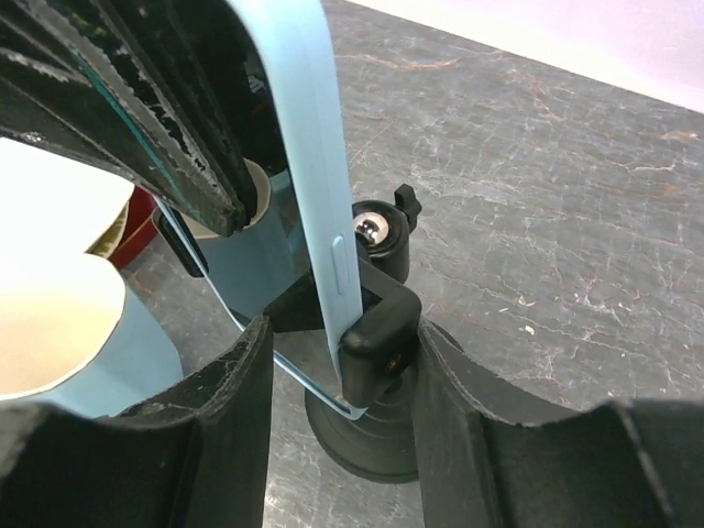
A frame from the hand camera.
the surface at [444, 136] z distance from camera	45.8 cm
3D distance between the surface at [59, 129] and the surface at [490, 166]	39.4 cm
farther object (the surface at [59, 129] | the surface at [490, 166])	the surface at [490, 166]
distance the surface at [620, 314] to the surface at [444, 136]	24.5 cm
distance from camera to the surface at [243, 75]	8.8 cm
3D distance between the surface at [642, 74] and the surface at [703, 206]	21.2 cm
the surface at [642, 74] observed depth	49.8 cm
